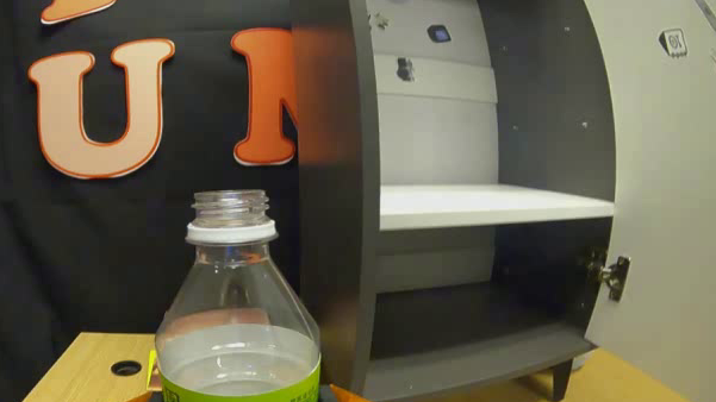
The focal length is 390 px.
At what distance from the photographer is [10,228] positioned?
57.5cm

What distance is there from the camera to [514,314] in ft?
1.737

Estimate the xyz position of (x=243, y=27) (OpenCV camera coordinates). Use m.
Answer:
(-0.212, -0.419, 0.701)

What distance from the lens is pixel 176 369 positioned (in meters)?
0.098

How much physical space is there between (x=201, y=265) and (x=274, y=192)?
24.58 inches

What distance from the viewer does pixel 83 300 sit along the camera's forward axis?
2.098ft

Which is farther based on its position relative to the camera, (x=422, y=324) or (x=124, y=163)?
(x=124, y=163)

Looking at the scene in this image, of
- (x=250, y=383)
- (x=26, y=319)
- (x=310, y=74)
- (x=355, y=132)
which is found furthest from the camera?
(x=26, y=319)

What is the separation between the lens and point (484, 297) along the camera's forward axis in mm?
594

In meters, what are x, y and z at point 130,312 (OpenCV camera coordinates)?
(-0.477, 0.277, 0.678)

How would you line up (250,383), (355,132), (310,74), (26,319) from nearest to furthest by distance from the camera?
(250,383), (355,132), (310,74), (26,319)

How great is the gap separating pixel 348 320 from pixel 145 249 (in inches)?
20.88

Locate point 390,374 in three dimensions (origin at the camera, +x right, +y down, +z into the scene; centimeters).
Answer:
(4.7, 20.9, 37.7)

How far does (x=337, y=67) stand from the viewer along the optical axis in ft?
1.160

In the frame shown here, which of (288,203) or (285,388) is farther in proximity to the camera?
(288,203)

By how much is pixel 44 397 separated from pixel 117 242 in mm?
396

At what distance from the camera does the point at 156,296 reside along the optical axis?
27.27 inches

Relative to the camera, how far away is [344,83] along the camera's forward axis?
0.338 m

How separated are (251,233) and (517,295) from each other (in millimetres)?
604

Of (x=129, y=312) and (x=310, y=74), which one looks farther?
(x=129, y=312)

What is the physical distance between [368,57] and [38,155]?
0.719 metres

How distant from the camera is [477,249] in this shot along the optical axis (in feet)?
2.160

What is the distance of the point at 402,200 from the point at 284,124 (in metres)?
0.391
